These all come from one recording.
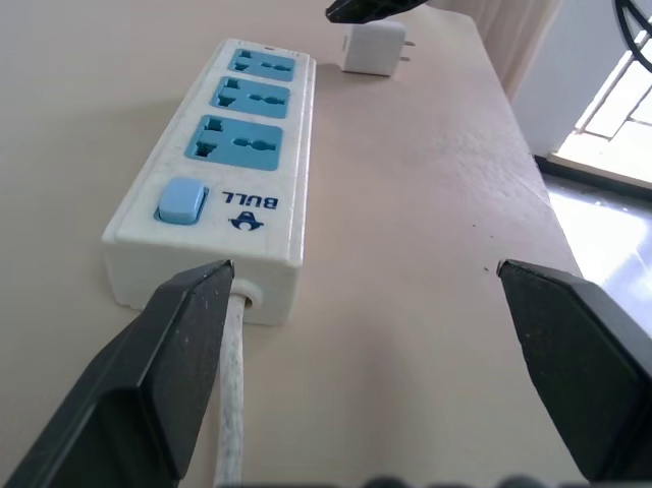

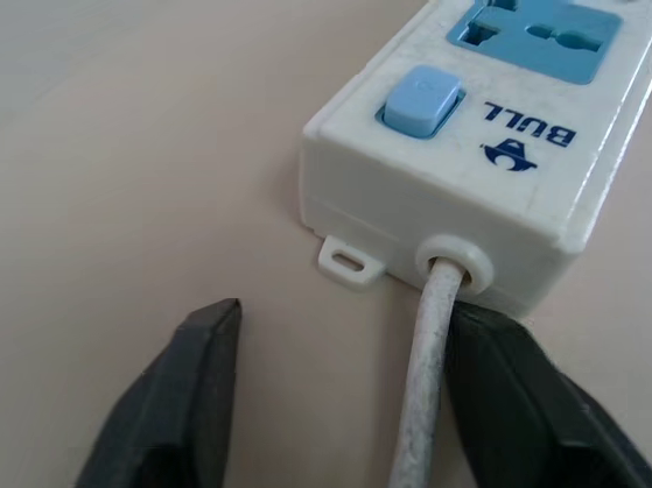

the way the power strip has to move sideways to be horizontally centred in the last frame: left.
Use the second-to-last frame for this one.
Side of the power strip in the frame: left.
